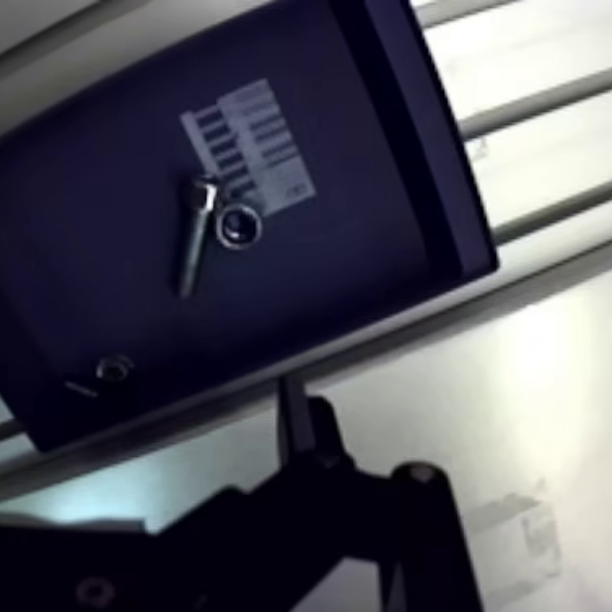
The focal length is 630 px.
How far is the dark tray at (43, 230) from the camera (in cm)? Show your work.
Physical span ≈ 13.0 cm
Edges: (132, 66), (261, 367)
Apparent span = √((261 - 132)² + (367 - 66)²) = 327 px
Distance from the camera = focal length × physical span / apparent span = 630 × 13.0 / 327 = 25.0 cm
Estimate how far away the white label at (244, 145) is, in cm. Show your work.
Physical span ≈ 5.0 cm
Edges: (222, 96), (274, 211)
Apparent span = √((274 - 222)² + (211 - 96)²) = 126 px
Distance from the camera = focal length × physical span / apparent span = 630 × 5.0 / 126 = 25.0 cm
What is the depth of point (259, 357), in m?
0.26
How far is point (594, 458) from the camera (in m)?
0.29
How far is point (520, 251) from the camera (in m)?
0.26
